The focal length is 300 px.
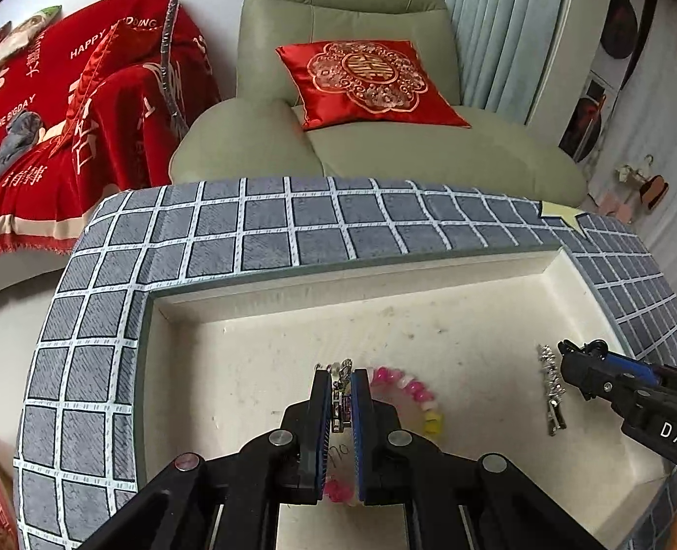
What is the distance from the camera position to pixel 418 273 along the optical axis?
0.18 m

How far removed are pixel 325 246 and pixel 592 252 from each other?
0.31m

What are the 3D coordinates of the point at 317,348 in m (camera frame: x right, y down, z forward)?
(-0.011, 0.039, 0.158)

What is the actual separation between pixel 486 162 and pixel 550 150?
300 millimetres

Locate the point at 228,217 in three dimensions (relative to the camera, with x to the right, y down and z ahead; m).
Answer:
(-0.088, -0.047, 0.229)

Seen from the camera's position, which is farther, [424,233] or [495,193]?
[495,193]

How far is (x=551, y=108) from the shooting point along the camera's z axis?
0.82 meters

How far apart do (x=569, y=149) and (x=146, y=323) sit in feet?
5.86

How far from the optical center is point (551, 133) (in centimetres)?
91.7

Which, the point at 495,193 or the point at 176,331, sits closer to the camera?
the point at 176,331

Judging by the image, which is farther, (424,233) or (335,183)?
(335,183)

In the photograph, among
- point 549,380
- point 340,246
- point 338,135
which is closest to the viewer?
point 549,380

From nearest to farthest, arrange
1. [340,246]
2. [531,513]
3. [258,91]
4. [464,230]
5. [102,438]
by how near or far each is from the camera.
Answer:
[531,513]
[102,438]
[340,246]
[464,230]
[258,91]

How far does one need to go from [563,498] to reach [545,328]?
0.12 metres

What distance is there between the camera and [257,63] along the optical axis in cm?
73.3

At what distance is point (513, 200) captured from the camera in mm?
297

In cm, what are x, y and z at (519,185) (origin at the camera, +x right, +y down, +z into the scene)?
(37.7, -19.6, 53.9)

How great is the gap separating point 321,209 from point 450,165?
39.0cm

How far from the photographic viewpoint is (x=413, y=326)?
17.2cm

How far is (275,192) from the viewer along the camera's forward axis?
25.3 cm

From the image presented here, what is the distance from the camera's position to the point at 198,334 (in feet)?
0.51

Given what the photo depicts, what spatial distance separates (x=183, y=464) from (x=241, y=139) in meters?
0.49

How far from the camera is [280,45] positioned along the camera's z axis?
70.8 centimetres
